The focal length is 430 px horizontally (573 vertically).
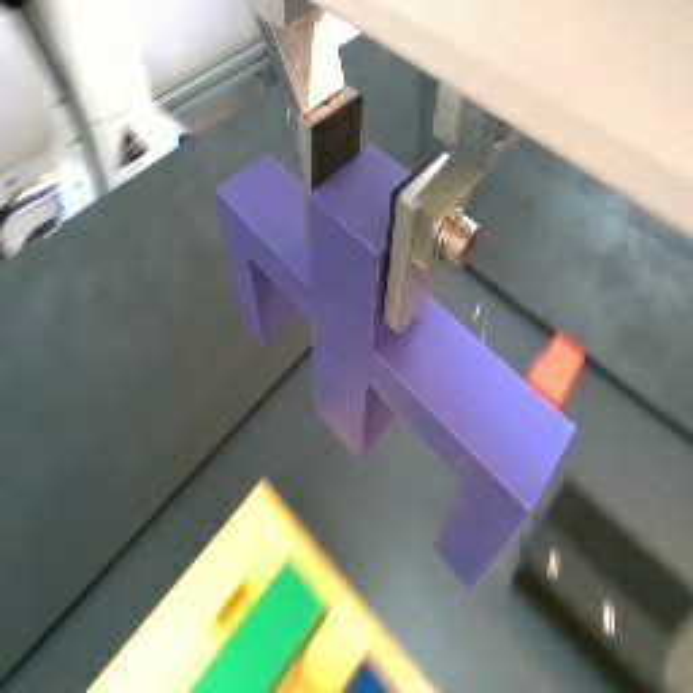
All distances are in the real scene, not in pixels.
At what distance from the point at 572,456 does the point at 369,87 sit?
0.405 m

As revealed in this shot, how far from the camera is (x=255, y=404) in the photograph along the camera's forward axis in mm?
468

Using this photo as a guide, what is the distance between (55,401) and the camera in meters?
0.355

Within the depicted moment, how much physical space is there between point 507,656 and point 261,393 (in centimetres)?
29.7

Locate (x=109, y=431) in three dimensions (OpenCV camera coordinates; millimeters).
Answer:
(-206, 56, 379)

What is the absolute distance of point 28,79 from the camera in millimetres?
613

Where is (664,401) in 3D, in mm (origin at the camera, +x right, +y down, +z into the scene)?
(357, 43, 459)

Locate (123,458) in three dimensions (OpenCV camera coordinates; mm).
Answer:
(-197, 75, 385)

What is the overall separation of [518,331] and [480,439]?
0.428 metres

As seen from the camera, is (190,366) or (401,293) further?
(190,366)

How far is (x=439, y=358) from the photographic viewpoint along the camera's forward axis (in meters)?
0.147

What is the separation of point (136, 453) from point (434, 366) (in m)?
0.337

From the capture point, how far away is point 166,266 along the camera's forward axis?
1.332 feet

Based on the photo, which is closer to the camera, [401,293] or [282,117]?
[401,293]

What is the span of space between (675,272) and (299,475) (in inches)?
17.22

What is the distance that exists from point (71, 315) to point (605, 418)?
1.774 ft

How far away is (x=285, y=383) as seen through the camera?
0.483 m

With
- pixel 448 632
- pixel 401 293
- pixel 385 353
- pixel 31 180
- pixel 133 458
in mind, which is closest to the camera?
pixel 401 293

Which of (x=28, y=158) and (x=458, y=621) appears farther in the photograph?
(x=28, y=158)

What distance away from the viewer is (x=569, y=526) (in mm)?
392

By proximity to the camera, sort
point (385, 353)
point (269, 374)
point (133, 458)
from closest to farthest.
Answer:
point (385, 353)
point (133, 458)
point (269, 374)

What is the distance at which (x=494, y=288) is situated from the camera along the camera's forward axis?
55.0 cm

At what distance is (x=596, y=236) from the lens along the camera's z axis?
49.3 centimetres
